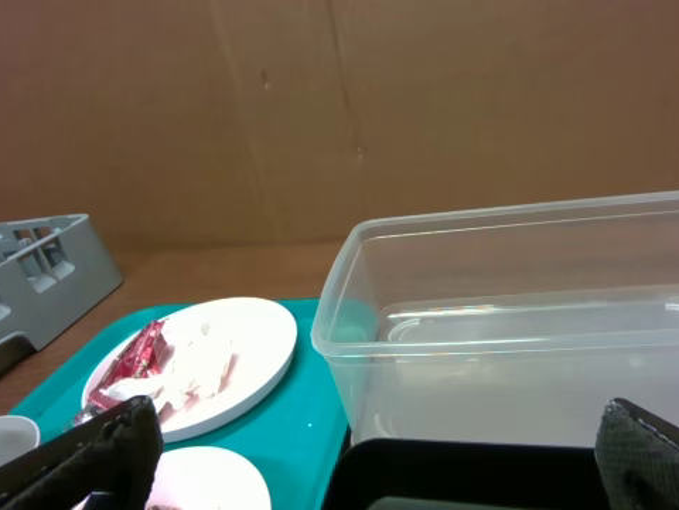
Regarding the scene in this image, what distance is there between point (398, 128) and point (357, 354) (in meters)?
0.39

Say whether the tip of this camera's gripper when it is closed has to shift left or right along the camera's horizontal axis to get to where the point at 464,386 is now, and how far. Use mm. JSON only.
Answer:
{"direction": "right", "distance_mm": 65}

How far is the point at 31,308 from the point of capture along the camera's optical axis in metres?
0.54

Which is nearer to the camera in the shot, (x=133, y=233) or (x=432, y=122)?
(x=432, y=122)

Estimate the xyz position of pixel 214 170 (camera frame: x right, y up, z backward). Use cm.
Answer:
(-17.7, 12.0, -67.2)

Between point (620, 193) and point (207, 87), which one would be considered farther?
point (207, 87)

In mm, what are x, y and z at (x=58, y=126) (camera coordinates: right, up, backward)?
(-413, 189, -708)

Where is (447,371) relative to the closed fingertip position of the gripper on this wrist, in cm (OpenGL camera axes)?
(5.4, -3.2, -16.2)

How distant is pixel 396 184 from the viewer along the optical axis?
2.003 ft

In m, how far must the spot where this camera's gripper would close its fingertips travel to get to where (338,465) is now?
0.19

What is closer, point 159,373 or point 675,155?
point 159,373

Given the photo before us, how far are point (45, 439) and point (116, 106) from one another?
0.46 metres

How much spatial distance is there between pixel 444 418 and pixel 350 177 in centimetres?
40.4

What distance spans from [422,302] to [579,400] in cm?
20.4

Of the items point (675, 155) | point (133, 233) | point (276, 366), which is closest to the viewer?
point (276, 366)

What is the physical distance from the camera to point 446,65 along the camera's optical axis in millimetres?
527

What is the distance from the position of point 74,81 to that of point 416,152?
19.20 inches

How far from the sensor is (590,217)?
0.37 m

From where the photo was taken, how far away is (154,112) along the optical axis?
653 mm

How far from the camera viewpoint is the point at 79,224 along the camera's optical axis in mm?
613

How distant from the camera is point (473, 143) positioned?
560mm

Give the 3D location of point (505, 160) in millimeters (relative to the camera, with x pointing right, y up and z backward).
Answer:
(209, 118, -559)

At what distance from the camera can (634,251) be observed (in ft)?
1.24

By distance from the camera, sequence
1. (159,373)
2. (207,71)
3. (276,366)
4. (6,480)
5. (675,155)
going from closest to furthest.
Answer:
1. (6,480)
2. (276,366)
3. (159,373)
4. (675,155)
5. (207,71)

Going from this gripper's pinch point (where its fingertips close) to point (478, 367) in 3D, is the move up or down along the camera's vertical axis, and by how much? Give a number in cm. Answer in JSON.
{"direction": "down", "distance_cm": 2.8}

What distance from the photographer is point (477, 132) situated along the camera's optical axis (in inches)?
21.74

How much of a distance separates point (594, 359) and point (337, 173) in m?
0.45
